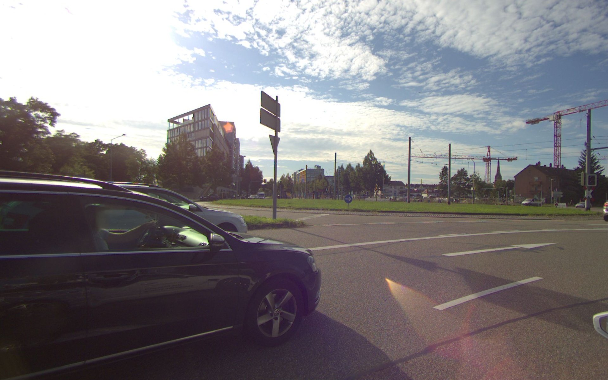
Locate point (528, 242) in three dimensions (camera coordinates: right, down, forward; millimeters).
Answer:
(6580, 1422, 9257)

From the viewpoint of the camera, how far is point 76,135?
3073 inches

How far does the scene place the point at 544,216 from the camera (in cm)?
1841

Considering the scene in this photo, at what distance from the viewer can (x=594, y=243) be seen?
933cm

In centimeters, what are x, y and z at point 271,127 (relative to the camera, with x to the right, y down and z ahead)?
(-145, -259, 1286)

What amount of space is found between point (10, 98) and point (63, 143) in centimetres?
1884

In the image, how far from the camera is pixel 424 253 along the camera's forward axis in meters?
7.46

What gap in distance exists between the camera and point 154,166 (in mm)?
55866

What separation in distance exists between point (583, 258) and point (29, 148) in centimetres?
6654

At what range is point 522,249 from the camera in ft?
27.3

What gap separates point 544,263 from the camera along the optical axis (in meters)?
6.60

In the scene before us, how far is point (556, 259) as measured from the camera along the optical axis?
703cm

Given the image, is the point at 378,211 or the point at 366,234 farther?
the point at 378,211

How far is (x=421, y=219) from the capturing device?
50.4 feet

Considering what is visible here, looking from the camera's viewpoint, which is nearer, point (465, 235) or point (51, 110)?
point (465, 235)

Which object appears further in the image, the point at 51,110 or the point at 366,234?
the point at 51,110

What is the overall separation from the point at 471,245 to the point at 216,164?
6557 centimetres

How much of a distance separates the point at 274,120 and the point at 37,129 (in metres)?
54.9

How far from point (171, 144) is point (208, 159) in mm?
8322

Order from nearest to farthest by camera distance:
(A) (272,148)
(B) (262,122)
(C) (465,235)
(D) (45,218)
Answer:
(D) (45,218), (C) (465,235), (B) (262,122), (A) (272,148)

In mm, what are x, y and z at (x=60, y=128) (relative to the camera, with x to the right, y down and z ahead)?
(-58628, -14621, 74478)

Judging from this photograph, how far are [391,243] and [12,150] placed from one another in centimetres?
6052

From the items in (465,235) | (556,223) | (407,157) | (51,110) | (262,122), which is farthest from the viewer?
(51,110)
